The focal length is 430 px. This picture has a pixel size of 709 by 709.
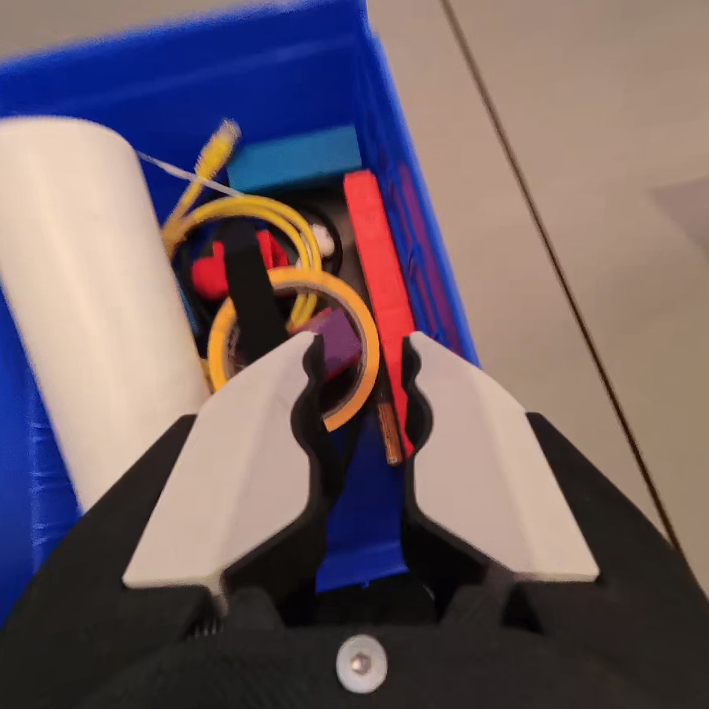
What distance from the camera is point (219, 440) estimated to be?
88 mm

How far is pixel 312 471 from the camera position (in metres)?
0.08

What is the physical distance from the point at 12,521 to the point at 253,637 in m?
0.19

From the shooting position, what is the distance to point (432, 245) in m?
0.19

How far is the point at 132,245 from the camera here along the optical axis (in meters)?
0.20

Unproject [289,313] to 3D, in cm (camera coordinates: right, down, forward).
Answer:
(-4.2, -2.6, 28.2)

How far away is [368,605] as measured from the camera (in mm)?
233

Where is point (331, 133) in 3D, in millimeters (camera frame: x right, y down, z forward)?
(-15, -150, 298)

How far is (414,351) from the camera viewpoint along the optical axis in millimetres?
117

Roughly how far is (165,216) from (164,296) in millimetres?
142

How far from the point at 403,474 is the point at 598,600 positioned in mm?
210

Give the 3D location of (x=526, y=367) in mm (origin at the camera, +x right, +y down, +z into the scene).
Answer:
(113, 8, 280)

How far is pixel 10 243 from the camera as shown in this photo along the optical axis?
0.612ft

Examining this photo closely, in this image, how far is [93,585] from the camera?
0.206 feet

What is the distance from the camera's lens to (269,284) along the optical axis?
8.97 inches
